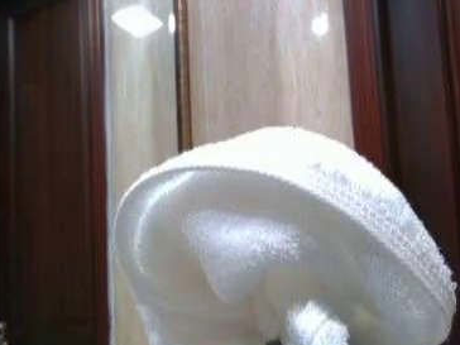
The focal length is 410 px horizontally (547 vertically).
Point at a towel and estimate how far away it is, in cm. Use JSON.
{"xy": [267, 234], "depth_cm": 17.2}
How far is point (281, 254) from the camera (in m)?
0.172
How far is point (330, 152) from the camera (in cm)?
17.3
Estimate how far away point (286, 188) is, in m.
0.165
